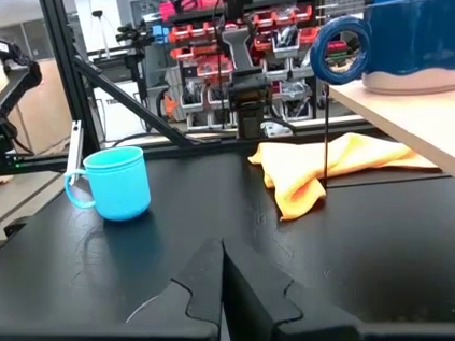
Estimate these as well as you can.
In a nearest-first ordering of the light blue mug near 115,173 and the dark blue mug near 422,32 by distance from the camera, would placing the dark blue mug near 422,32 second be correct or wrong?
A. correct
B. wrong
B. wrong
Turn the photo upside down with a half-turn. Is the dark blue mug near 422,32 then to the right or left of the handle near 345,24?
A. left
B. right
A. left
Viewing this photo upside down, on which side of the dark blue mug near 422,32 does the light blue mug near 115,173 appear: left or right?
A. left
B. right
B. right
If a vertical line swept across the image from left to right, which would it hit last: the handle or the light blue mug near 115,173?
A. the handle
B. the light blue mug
A. the handle
